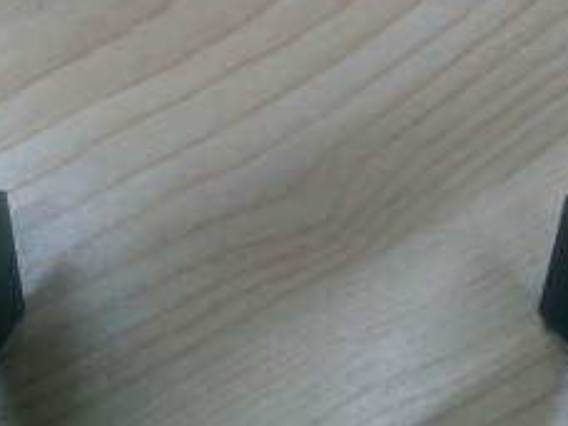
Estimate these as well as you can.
Input: Which one is more distant from the lens: point 28,302 or point 526,75?
Output: Point 526,75.
Input: Which object lies further away from the lens, point 519,26 or point 484,295?
Output: Point 519,26.
Input: Estimate the distance from the camera to point 280,53.
Output: 153 mm.
